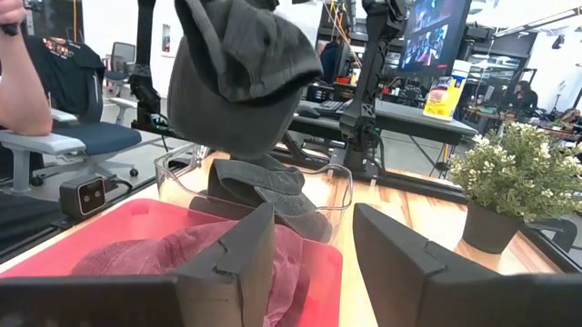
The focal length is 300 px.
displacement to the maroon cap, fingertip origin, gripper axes Estimate: 138mm left, 116mm down and 122mm forward.
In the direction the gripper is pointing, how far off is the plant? 295mm more.
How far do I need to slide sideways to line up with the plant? My estimate is 323mm right.
